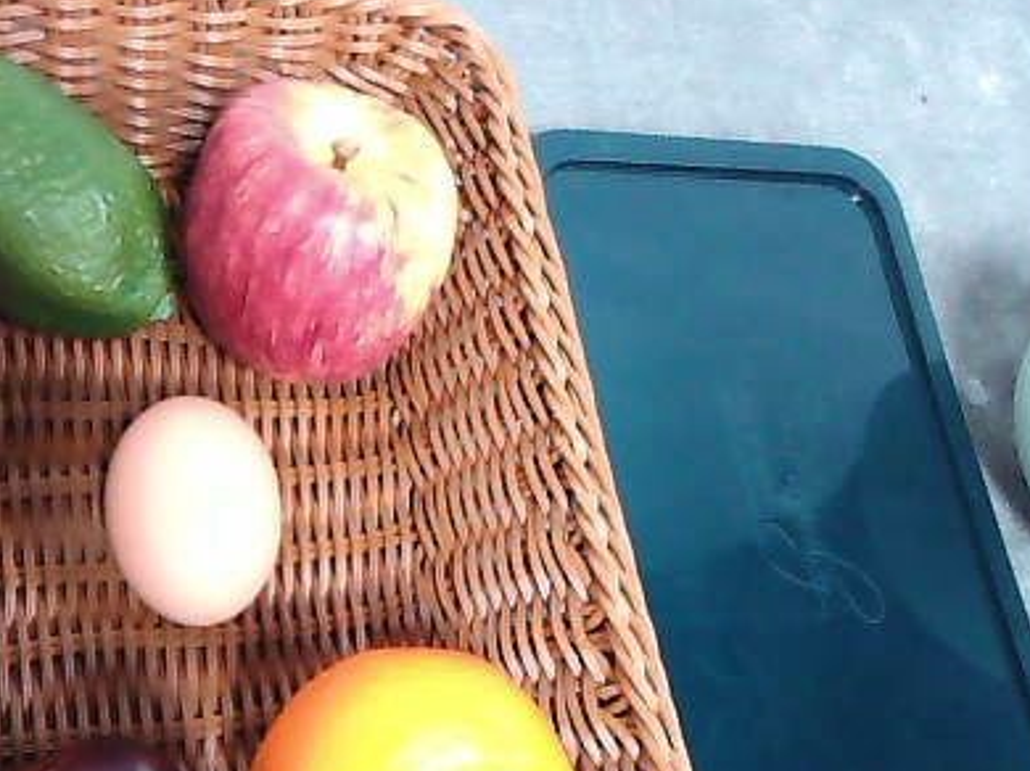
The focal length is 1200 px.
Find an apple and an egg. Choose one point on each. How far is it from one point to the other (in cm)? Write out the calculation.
Apple: pixel (320, 212), depth: about 28.7 cm
Egg: pixel (191, 476), depth: about 28.9 cm
Gap across the image: about 7.0 cm
Depth gap = 28.9 - 28.7 = 0.2 cm
Distance = sqrt(gap across the image^2 + depth gap^2) = sqrt(7.0^2 + 0.2^2) = 7.0 cm
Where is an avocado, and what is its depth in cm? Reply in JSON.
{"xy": [9, 186], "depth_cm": 28.4}
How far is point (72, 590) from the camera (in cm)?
31.1
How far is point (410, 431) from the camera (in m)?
0.353
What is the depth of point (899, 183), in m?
0.478
